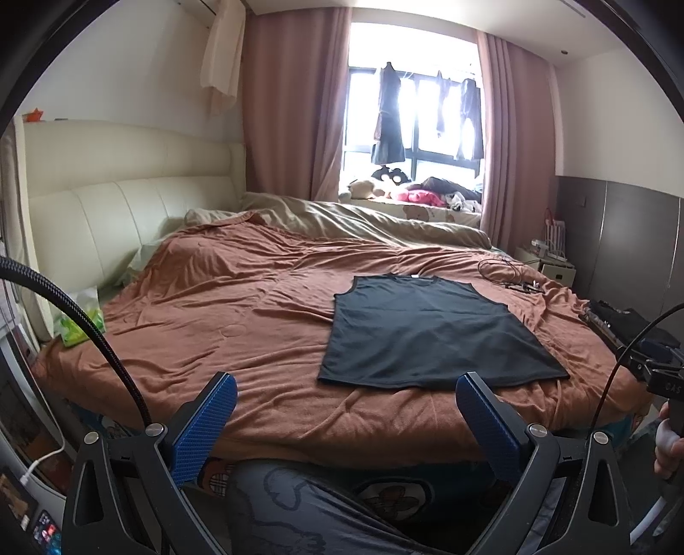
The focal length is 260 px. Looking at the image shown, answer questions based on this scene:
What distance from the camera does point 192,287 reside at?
2.178 ft

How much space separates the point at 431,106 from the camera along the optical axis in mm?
1674

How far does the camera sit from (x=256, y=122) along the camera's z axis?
53.03 inches

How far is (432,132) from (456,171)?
1.382 ft

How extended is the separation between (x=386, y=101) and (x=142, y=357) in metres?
2.10

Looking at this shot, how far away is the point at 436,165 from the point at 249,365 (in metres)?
2.27

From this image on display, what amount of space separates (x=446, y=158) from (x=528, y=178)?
2.522 feet

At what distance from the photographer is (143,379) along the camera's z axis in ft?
1.03

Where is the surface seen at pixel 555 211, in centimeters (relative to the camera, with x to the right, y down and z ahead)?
(165.3, -65.8, 146.6)

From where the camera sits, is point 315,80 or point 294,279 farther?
point 315,80

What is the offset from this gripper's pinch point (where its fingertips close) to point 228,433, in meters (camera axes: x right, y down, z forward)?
(-0.143, 0.137, 0.142)

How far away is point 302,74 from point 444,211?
1.39 meters

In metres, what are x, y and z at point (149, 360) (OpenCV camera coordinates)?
(-0.347, 0.115, 0.366)

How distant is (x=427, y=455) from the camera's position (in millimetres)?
294

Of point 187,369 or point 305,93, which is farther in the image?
point 305,93

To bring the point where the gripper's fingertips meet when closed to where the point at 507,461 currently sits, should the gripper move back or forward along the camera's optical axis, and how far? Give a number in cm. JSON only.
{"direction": "back", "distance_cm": 6.8}

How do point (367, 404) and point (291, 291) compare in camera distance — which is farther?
point (291, 291)

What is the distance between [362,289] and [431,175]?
180.2 centimetres

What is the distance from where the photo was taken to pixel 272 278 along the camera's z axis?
2.680ft

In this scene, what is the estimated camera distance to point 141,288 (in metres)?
0.61

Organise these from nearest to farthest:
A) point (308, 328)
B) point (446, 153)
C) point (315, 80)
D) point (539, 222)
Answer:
1. point (308, 328)
2. point (315, 80)
3. point (539, 222)
4. point (446, 153)

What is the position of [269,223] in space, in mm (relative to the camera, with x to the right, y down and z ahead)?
(-362, -358, 1218)

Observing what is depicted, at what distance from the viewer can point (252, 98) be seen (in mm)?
1283

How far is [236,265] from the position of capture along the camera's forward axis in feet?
2.65

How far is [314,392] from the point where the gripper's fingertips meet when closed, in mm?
247

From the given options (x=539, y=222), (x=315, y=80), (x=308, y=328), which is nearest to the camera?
(x=308, y=328)

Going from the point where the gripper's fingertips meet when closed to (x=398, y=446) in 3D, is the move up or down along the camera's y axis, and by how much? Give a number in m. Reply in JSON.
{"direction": "down", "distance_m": 0.158}
